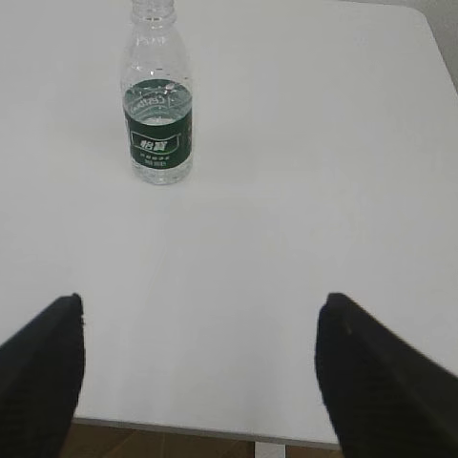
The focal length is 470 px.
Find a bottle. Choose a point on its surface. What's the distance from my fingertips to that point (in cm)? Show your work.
Where the fingertips would meet: at (198, 310), depth ≈ 12.1 cm
Bottle: at (156, 78), depth ≈ 37.0 cm
Ahead = object depth − fingertip depth = 37.0 − 12.1 = 24.9 cm
Right of the fingertips ≈ -3.5 cm
Down from the fingertips ≈ -13.1 cm
Total distance = √(ahead² + right² + down²) = √(24.9² + (-3.5)² + (-13.1)²) = 28.4 cm
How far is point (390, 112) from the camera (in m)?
0.532
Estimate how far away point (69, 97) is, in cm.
51.9
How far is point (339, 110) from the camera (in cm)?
53.0
